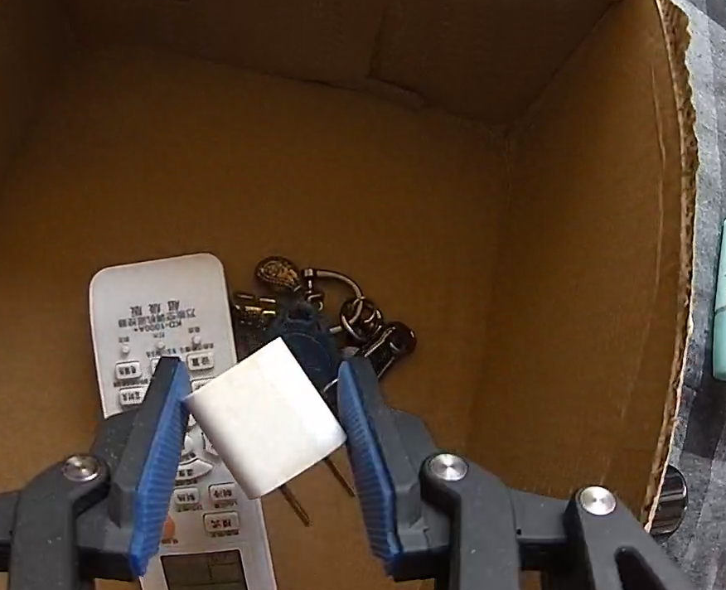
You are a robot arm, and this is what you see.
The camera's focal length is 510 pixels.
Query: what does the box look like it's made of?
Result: it looks like brown corrugated cardboard.
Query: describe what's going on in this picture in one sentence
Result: a gripper with blue pads is holding a white block-shaped object over an open box with a white remote and a bunch of keyring items inside.
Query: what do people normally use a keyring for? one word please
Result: keys
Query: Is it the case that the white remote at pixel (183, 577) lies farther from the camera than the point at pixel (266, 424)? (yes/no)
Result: Yes.
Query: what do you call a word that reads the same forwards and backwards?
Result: a palindrome
